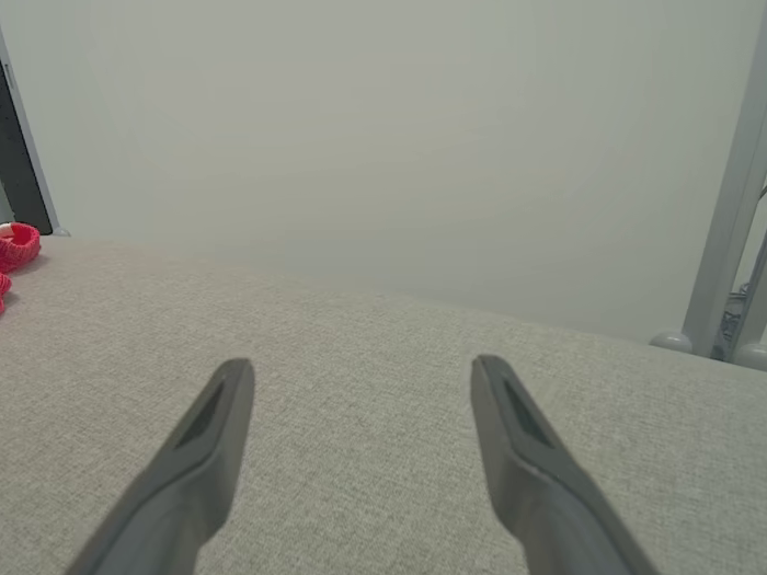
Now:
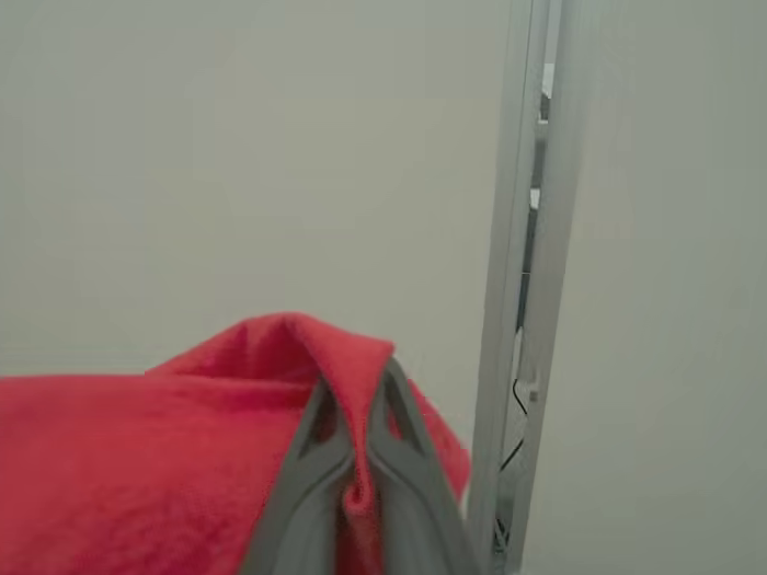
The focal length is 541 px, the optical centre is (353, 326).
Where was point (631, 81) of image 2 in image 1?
out of view
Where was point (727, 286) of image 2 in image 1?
out of view
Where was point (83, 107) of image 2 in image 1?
out of view
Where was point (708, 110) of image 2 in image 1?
out of view
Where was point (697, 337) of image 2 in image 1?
out of view
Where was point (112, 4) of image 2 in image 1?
out of view
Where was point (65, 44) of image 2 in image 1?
out of view
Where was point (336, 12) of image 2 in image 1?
out of view
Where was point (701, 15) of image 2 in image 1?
out of view
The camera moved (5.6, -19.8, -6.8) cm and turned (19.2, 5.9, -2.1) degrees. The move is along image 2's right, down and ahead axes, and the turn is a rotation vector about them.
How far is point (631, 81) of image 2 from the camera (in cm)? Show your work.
Match in image 1: out of view, so can't triangulate
Depth by eye ≈ 38.5 cm
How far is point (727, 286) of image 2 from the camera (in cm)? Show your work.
Match in image 1: out of view, so can't triangulate
Depth by eye ≈ 41.0 cm
